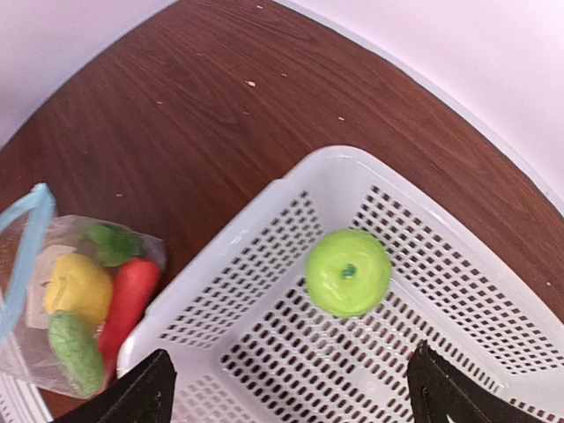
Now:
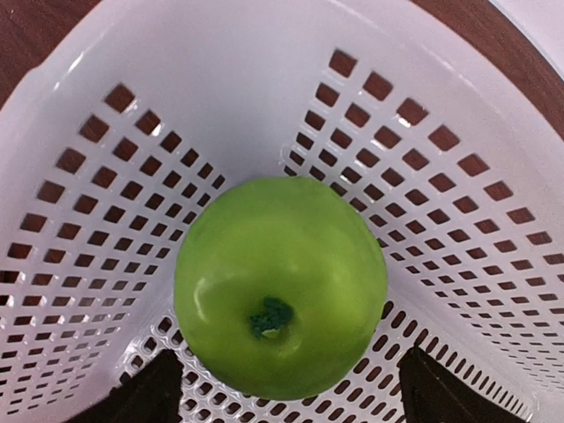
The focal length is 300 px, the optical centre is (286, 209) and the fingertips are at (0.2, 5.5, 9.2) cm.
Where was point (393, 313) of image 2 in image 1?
[394, 298]
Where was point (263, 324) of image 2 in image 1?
[347, 273]
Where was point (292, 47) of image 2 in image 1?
[359, 181]
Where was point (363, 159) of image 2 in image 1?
[382, 222]
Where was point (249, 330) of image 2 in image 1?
[342, 275]
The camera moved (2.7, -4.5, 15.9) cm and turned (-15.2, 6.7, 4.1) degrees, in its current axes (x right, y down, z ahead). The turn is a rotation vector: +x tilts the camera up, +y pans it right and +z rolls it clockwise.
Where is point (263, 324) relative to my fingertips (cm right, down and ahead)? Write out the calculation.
In image 1: (347, 273)
Lens distortion: small
Without the rotation = (347, 273) rotated by (15.2, -6.7, -4.1) degrees = (312, 189)
Parallax in y = 189 - 324 = -135 px
Pixels from centre = 189 - 209 = -20 px
Depth = (focal length × move down - pixels from centre × move ahead) / parallax = (300 × (-4.5) - (-20) × 15.9) / (-135) = (-1350 - (-318)) / (-135) = -1032 / (-135) = 7.6 cm
Right of the camera ≈ -0.6 cm
Down from the camera ≈ 3.1 cm
Offset = (right, down, depth) - fingertips = (-0.6, 3.1, 7.6) - (0.2, 5.5, 9.2) = (-0.8, -2.4, -1.6) cm
Between the fingers? no
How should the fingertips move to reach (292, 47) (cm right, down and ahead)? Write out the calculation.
In image 1: (359, 181)
Lens distortion: too large to triangulate
Estimated depth ≈ 7.5 cm
Right of the camera ≈ 0.2 cm
Down from the camera ≈ -4.6 cm
Offset = (right, down, depth) - fingertips = (0.2, -4.6, 7.5) - (0.2, 5.5, 9.2) = (0.0, -10.1, -1.7) cm
Between the fingers? no
